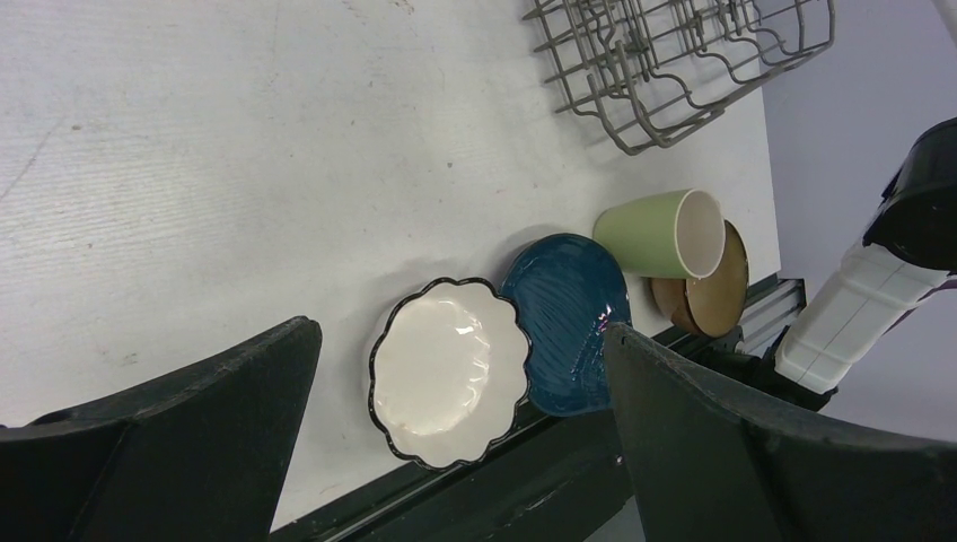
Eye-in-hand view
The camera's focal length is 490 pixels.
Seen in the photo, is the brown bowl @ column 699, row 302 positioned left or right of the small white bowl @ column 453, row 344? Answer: right
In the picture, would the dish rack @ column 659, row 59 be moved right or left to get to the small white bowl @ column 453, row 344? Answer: left
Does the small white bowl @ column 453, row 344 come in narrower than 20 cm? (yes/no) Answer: yes
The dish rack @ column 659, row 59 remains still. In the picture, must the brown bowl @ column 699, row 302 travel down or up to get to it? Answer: up
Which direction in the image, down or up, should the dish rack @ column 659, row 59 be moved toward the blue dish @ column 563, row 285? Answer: down
